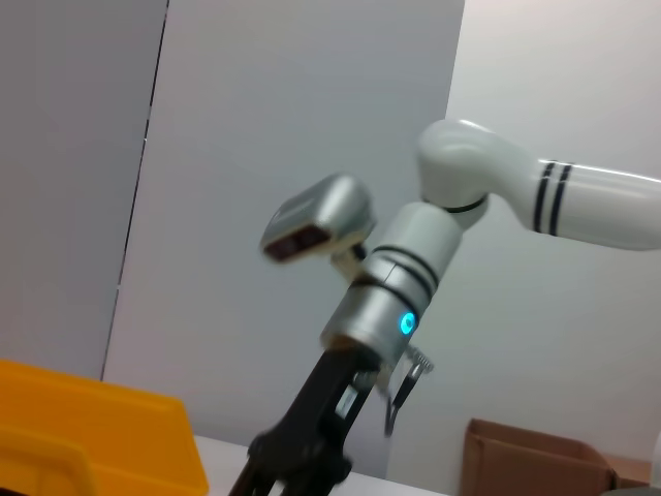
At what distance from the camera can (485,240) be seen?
2.397 meters

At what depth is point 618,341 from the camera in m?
2.437

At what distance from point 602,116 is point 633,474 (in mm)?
1466

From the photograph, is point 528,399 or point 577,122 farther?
point 528,399

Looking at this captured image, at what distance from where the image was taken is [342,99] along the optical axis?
877 mm

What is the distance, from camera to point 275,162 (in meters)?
0.875

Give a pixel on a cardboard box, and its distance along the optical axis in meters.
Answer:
(538,459), 2.379 meters

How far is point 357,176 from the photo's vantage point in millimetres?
872

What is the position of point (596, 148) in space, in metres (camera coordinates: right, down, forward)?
(0.914, -0.346, 2.129)

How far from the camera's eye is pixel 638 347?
243.5 centimetres

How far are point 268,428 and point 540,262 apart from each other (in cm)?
178.1

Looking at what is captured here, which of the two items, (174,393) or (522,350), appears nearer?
(174,393)

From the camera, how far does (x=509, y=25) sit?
7.102 feet

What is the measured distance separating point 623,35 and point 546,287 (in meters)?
0.913

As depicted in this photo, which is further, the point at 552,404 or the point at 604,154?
the point at 552,404

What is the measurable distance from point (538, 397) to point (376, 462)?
6.095ft

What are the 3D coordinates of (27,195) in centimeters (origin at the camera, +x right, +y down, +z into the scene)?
(-30.2, -5.7, 64.8)

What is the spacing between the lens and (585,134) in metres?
2.133
